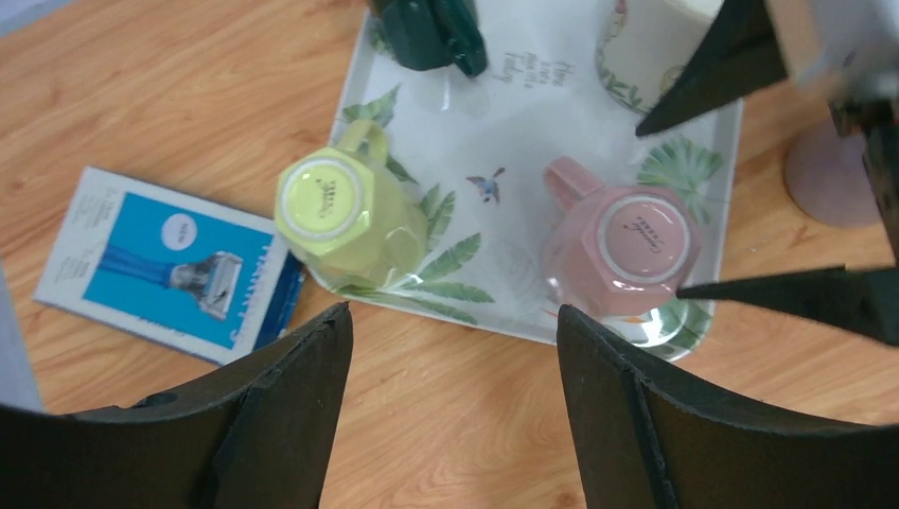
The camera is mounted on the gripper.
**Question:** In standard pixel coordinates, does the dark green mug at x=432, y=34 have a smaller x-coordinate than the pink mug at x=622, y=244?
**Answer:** yes

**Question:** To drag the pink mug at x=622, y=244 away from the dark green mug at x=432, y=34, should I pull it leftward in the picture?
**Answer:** no

